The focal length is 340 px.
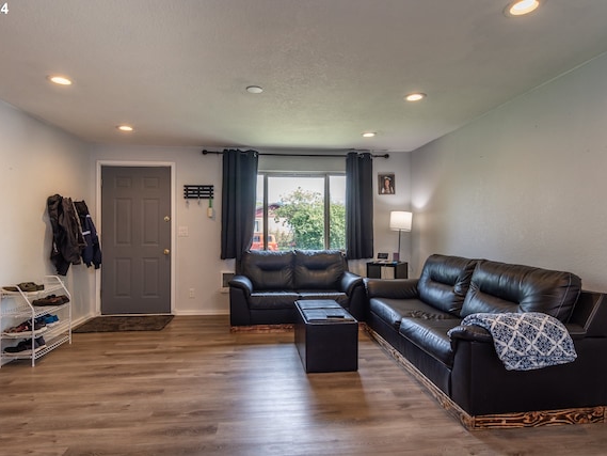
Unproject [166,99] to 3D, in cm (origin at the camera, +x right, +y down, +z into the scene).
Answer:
(-121, -114, 306)

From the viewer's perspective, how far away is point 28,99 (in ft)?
9.98

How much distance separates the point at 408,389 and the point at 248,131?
3.14 m

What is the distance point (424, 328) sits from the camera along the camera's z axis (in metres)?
2.66

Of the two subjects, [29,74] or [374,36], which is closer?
[374,36]

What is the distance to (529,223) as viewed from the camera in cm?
293

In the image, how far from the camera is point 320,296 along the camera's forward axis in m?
4.10

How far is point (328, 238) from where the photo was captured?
5233 mm

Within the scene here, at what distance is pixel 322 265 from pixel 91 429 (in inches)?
123

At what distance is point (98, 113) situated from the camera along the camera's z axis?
342 cm

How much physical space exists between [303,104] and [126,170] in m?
2.97

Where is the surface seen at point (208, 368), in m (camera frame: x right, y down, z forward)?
(-0.83, 1.23, 3.01)

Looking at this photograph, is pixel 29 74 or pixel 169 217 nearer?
pixel 29 74

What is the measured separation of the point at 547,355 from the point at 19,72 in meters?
4.01

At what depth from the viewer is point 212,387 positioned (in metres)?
2.67

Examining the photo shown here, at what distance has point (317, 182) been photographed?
5.22 meters

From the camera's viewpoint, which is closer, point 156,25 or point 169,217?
point 156,25

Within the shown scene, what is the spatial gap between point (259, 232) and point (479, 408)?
3.60 m

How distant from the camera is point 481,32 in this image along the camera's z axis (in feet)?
6.58

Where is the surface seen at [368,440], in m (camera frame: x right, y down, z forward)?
(0.38, 1.23, 2.00)

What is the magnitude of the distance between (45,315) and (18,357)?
0.48m

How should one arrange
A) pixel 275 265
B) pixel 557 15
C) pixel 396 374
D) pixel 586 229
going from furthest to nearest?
pixel 275 265, pixel 396 374, pixel 586 229, pixel 557 15

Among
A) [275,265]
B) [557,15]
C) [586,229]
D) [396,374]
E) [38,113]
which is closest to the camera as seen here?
[557,15]
